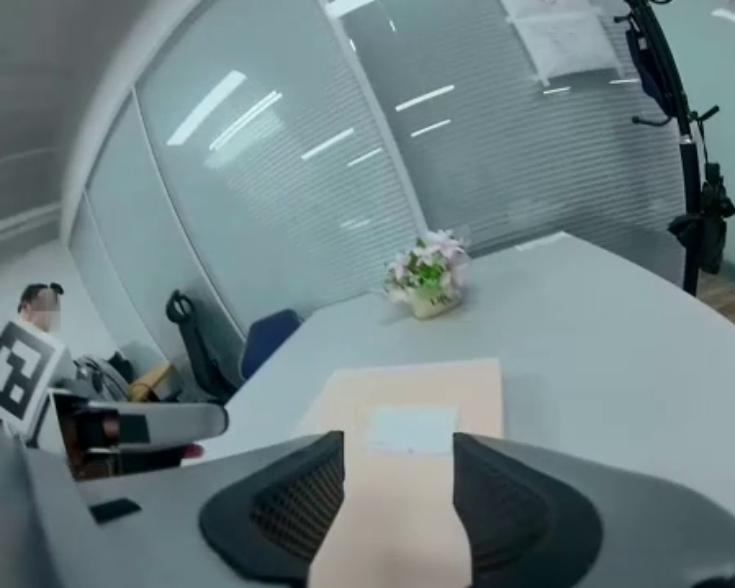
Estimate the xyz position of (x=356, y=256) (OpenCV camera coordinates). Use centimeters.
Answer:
(-4.4, -14.3, 93.9)

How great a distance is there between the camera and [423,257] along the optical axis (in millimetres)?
486

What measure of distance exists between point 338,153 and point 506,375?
2.785 feet

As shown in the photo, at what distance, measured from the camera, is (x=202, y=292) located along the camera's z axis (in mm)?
1256

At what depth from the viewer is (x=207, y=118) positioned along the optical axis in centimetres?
88.0

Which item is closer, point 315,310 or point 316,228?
point 316,228

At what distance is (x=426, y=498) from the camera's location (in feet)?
0.475

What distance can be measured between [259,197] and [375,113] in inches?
21.65

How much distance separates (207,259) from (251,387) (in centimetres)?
85.0

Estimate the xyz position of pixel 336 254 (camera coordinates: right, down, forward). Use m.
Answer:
(-0.121, -0.153, 0.959)

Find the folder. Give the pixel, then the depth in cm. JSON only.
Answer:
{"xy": [418, 384], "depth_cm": 27.1}

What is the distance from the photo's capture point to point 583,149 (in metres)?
0.562

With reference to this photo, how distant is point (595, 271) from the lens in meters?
0.390

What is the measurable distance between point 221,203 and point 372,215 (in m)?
0.695

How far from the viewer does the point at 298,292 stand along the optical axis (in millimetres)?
1075

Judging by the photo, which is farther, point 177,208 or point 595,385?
point 177,208

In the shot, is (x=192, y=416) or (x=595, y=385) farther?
(x=595, y=385)

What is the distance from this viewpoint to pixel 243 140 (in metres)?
0.879
